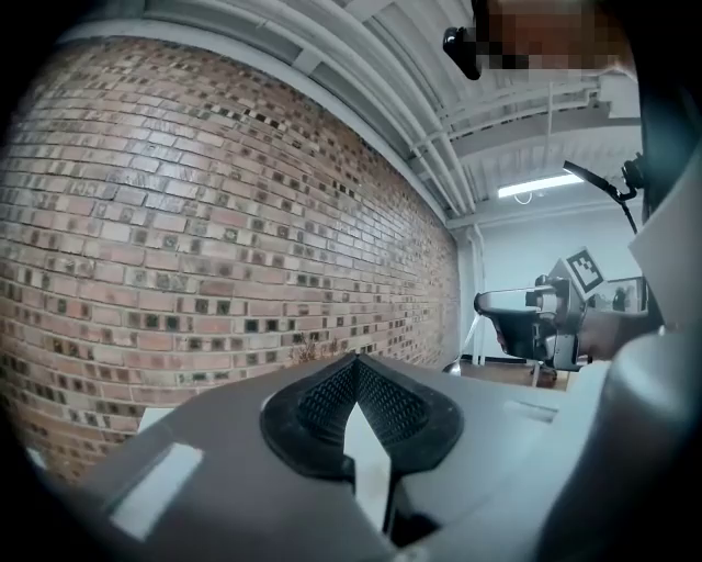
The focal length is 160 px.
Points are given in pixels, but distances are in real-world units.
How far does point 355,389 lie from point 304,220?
71.0 cm

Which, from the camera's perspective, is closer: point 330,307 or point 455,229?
point 330,307

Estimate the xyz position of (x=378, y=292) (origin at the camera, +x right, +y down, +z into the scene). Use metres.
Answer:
(0.159, 0.095, 1.030)

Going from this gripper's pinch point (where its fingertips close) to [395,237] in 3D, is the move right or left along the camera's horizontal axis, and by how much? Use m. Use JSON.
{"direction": "right", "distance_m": 0.313}

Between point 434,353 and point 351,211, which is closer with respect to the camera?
point 351,211

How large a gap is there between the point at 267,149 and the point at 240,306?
2.158ft

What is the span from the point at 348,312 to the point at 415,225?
1.167 meters

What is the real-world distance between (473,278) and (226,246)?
11.719 feet

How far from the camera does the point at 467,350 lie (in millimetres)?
2605

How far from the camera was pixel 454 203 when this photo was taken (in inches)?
83.05

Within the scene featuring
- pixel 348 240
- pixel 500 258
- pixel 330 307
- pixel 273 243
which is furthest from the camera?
pixel 500 258

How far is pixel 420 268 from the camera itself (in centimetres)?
153.4

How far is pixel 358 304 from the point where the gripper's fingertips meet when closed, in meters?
0.787

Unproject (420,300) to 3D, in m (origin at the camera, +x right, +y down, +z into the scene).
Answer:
(0.628, 0.214, 1.479)

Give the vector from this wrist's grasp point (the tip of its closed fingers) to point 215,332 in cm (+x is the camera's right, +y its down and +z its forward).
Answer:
(-45.1, 12.2, 31.5)

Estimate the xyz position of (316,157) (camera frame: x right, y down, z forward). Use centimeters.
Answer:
(-19.7, -63.4, 74.9)

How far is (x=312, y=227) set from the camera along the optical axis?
717mm

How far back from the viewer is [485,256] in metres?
2.499

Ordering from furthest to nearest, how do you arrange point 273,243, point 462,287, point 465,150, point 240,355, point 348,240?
point 462,287 → point 465,150 → point 348,240 → point 273,243 → point 240,355

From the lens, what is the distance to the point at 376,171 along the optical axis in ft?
3.737

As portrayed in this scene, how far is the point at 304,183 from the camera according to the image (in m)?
0.696

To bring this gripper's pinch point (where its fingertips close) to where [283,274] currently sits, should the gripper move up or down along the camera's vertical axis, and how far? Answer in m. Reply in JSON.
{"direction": "up", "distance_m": 0.063}

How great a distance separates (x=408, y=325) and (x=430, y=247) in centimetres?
101.1

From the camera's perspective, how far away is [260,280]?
0.548m

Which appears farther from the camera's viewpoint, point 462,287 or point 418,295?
point 462,287

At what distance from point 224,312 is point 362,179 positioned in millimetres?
1059

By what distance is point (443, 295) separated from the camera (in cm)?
204.7
